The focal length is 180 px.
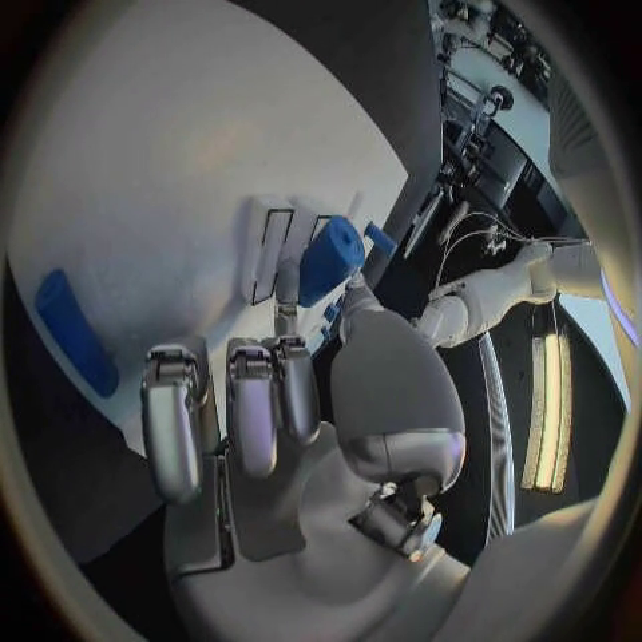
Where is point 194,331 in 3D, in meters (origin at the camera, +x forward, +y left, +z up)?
(0.101, 0.079, -0.005)

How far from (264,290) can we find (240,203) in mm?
50

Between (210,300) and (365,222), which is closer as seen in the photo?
(210,300)

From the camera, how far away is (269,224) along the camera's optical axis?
0.087m

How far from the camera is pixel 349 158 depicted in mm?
118

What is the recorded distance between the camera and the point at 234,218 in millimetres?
82

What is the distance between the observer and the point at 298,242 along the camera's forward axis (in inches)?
4.43

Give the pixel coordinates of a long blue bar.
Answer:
(74, 333)

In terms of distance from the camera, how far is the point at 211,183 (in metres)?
0.062

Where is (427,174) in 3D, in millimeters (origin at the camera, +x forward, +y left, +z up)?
(352, -284, 301)

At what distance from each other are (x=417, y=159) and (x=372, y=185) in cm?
17.2

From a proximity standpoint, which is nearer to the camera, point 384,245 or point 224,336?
point 224,336

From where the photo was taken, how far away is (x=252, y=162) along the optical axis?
0.228ft

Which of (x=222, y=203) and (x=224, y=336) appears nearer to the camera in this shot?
(x=222, y=203)

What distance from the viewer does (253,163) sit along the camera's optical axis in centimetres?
7.1

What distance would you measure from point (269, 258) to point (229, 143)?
5.7cm

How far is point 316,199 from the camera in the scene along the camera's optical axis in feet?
0.397
